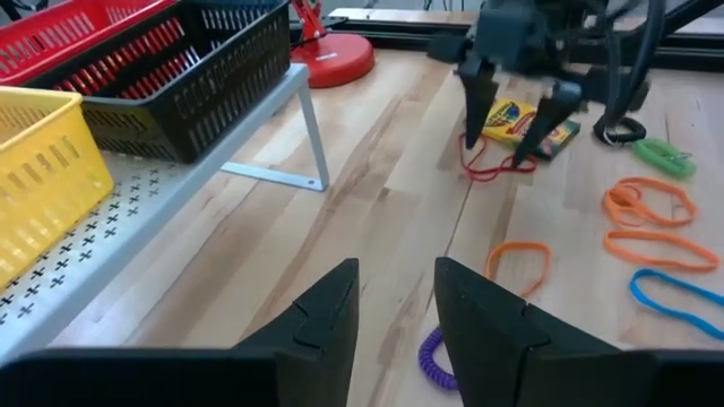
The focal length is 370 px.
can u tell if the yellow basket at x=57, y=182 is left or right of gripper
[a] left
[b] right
a
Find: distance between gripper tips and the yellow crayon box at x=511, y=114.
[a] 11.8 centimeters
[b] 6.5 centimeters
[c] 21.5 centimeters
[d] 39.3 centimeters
d
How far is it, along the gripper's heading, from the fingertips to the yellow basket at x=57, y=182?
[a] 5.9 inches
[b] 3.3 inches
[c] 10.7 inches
b
